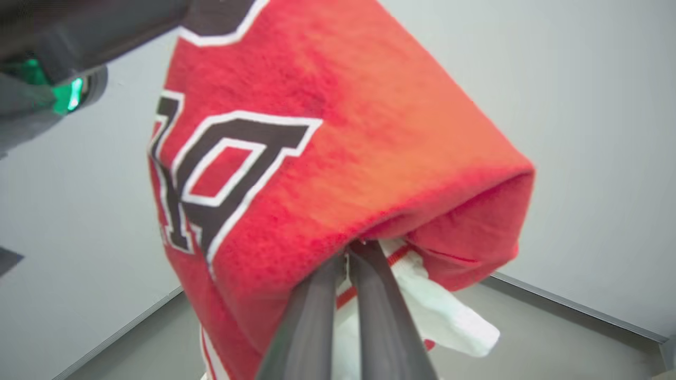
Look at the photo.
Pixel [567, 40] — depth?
36 centimetres
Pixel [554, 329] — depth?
56 centimetres
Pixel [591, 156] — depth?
40 centimetres
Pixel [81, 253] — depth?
40 centimetres
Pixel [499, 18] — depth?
39 centimetres
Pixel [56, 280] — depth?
39 centimetres
